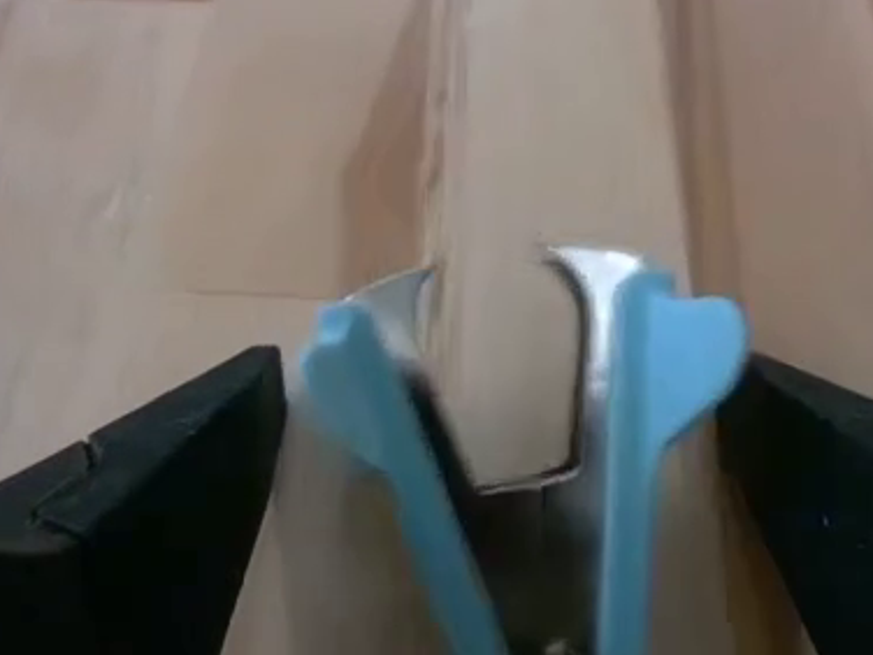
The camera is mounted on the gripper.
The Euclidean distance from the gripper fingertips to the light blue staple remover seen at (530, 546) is 26 mm.
